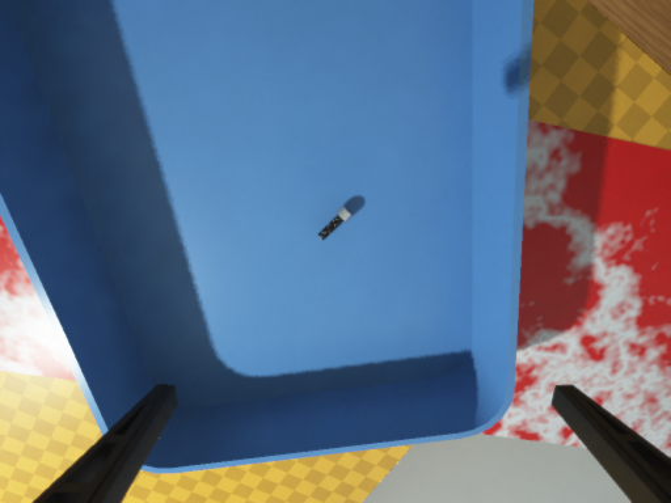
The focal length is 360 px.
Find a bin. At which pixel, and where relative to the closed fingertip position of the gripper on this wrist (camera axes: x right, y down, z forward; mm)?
(230, 198), offset (-73, -73, 119)

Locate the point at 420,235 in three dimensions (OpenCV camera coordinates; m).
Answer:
(0.055, -0.011, 0.231)

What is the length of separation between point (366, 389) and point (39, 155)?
249mm

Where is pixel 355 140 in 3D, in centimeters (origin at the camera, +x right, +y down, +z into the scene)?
(1.2, -6.5, 21.0)

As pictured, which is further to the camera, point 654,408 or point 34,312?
point 654,408

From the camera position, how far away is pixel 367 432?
230mm

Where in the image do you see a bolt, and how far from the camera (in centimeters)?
(336, 222), 21.9 centimeters

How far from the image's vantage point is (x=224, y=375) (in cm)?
26.3

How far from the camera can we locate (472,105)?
0.672 feet

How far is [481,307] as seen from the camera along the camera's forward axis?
0.233 metres

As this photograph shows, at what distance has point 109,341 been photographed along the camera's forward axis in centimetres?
22.4

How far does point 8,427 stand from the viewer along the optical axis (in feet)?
0.915

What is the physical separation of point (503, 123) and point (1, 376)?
37.3cm

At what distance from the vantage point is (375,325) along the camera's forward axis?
0.252 meters

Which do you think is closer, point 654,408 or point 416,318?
point 416,318

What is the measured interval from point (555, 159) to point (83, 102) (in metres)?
0.278

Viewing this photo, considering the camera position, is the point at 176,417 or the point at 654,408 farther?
the point at 654,408

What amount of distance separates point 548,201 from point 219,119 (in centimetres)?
20.8

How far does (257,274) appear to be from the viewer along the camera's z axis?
0.237 meters
